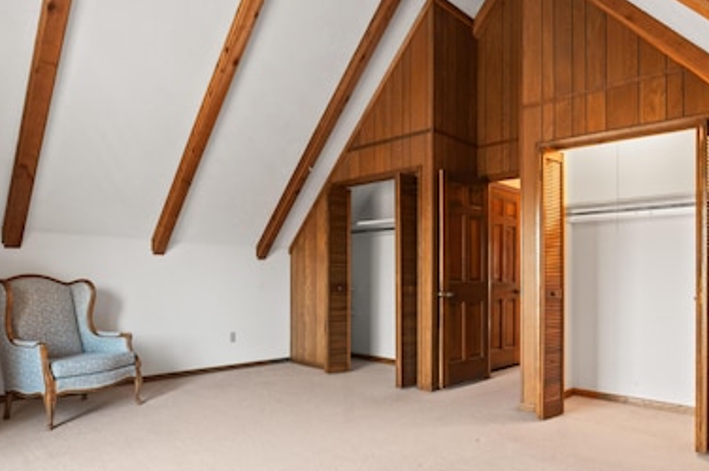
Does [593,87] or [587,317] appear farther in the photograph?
[587,317]

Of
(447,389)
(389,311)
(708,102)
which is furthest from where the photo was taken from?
(389,311)

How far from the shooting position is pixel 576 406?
13.9 feet

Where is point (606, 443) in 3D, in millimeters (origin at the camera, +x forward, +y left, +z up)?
(3250, -1569, -1294)

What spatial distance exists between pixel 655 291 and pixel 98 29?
4512mm

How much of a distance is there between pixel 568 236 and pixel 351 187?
2525 mm

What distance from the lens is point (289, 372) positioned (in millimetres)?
5938

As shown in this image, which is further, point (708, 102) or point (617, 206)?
point (617, 206)

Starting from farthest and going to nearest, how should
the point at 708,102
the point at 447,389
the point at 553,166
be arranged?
1. the point at 447,389
2. the point at 553,166
3. the point at 708,102

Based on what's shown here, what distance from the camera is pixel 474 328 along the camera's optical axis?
5.27 meters

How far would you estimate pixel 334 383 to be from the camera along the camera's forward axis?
5295mm

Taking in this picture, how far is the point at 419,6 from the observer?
5.13m

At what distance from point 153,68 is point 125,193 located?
4.31 feet

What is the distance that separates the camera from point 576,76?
3741mm

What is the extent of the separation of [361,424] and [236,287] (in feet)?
9.50

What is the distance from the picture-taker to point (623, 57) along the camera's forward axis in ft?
11.5

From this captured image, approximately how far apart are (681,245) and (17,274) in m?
5.48

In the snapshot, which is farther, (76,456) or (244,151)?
(244,151)

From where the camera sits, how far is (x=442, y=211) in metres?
4.88

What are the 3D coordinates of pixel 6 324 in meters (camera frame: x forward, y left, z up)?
(4.38, 2.54, -0.66)

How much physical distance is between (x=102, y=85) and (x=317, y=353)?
11.2ft

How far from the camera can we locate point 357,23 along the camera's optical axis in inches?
194

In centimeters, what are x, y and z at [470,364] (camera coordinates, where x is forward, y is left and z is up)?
(522, -114, -125)
